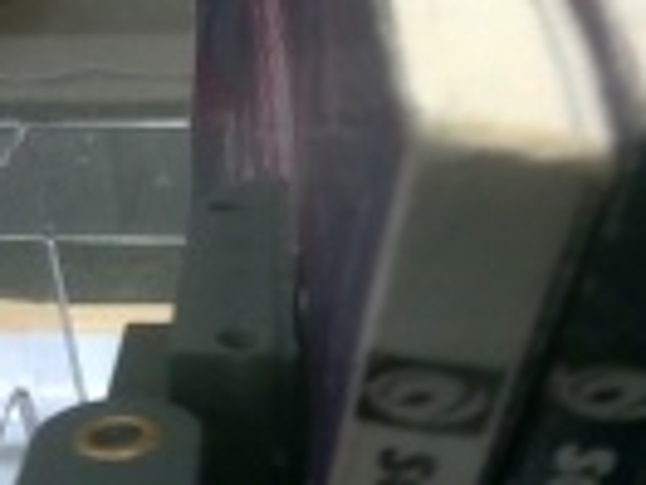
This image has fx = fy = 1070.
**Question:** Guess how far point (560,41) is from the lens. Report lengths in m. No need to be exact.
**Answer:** Depth: 0.05 meters.

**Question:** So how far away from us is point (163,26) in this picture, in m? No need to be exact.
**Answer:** Around 1.82 meters.

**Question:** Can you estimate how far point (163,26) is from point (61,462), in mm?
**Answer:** Approximately 1807 millimeters.

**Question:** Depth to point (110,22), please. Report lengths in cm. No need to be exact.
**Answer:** I'd estimate 182 centimeters.

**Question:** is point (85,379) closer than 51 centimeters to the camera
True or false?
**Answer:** True.

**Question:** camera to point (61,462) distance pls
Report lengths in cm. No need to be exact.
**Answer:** I'd estimate 7 centimeters.

